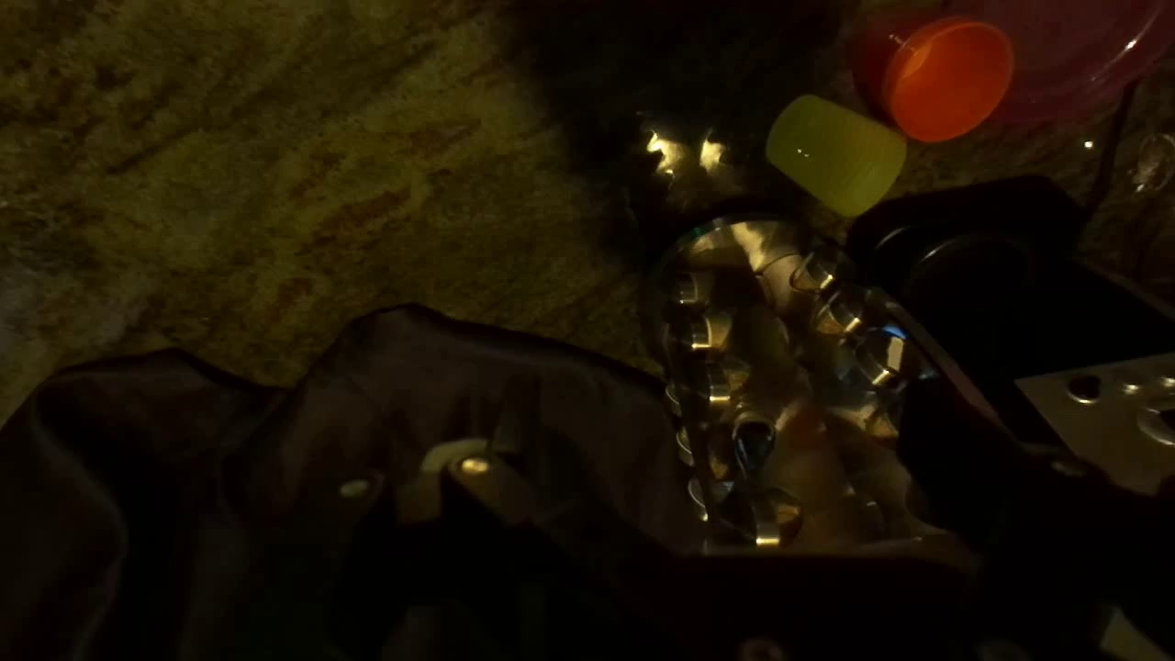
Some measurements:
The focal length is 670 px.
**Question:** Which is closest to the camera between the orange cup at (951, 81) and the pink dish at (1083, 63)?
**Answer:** orange cup

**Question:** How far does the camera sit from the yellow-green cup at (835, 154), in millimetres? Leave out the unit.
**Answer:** 517

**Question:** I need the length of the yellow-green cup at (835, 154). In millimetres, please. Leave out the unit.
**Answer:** 102

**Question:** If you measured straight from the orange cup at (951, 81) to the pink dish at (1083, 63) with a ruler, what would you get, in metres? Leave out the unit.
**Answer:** 0.170

